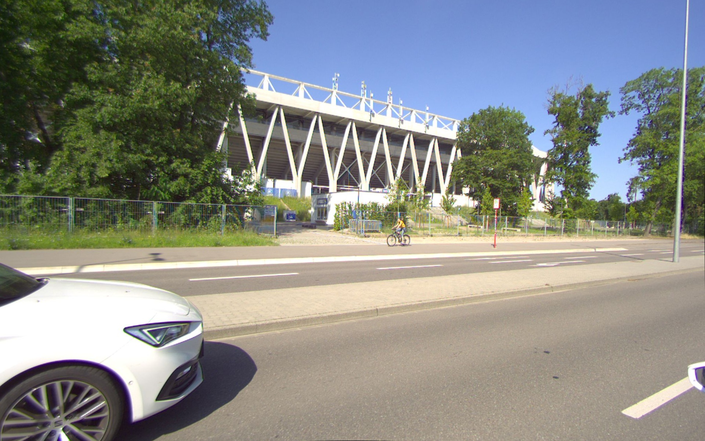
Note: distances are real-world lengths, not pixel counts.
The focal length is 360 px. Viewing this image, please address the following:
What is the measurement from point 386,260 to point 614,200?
233 feet

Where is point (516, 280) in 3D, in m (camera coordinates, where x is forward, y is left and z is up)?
(8.75, -3.90, -1.34)

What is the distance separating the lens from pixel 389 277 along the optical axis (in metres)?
9.25

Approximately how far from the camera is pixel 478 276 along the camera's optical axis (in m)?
9.37

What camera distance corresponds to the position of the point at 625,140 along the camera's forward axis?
50.9 m

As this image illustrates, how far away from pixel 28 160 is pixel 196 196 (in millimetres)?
7828

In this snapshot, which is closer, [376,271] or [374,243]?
[376,271]

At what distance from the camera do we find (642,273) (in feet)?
36.7

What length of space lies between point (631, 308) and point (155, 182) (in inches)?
900

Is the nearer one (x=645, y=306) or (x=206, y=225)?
(x=645, y=306)

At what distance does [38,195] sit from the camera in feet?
57.2

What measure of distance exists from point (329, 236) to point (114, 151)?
42.8ft

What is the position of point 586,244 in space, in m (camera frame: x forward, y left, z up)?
(26.48, -16.92, -1.53)

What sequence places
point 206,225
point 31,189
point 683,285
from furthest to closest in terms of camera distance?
point 206,225
point 31,189
point 683,285

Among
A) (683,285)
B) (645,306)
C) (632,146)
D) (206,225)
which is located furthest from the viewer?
(632,146)

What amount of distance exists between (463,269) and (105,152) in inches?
711

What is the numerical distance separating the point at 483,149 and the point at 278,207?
3291cm

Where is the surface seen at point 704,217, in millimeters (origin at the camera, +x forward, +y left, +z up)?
(59552, -57511, 987)

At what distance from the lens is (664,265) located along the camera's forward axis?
40.9ft

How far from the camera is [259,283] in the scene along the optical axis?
28.7 feet

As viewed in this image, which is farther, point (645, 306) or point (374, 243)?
point (374, 243)

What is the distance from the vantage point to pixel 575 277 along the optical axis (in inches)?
373

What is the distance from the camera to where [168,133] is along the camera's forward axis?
70.6ft
